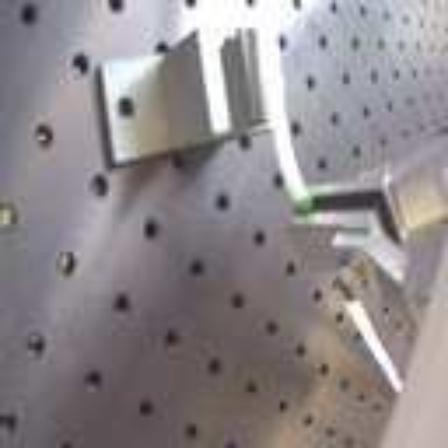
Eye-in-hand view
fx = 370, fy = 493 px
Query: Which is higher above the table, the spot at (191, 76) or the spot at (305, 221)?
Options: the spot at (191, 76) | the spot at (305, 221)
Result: the spot at (305, 221)
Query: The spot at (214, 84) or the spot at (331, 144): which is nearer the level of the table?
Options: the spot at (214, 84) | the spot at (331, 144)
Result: the spot at (331, 144)
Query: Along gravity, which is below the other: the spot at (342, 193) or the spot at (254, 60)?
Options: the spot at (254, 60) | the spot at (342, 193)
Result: the spot at (254, 60)
